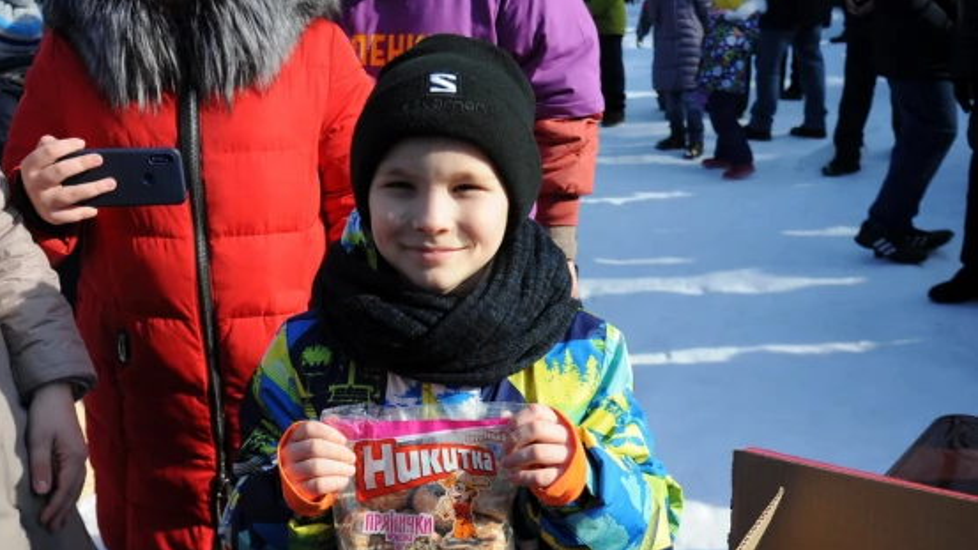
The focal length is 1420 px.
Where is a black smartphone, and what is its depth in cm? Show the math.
Position in the image: (135, 177)
Opposite edges: (61, 160), (184, 179)
Span in pixels = √((184 - 61)² + (179 - 160)²) = 124 px
Actual span ≈ 14.9 cm
Distance from the camera = focal length · actual span / span in pixels = 1420 · 14.9 / 124 = 170.6 cm
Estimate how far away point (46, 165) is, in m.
1.684
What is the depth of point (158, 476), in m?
1.899
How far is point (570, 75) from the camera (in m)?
2.077
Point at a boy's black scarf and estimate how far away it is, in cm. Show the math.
Position in the image: (448, 319)
Opposite edges: (324, 322), (579, 308)
Span in pixels = √((579 - 324)² + (322 - 308)²) = 255 px
Actual span ≈ 25.7 cm
Distance from the camera = focal length · actual span / span in pixels = 1420 · 25.7 / 255 = 143.1 cm
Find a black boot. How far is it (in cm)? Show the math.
Position in the image: (902, 243)
Opposite edges: (855, 239), (947, 243)
Span in pixels = √((947 - 855)² + (243 - 239)²) = 92 px
Actual span ≈ 26.5 cm
Distance from the camera = focal length · actual span / span in pixels = 1420 · 26.5 / 92 = 409.0 cm
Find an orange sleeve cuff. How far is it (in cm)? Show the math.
Position in the image: (294, 494)
Opposite edges: (280, 439), (313, 515)
Span in pixels = √((313 - 280)² + (515 - 439)²) = 83 px
Actual span ≈ 7.9 cm
Distance from the camera = focal length · actual span / span in pixels = 1420 · 7.9 / 83 = 135.2 cm
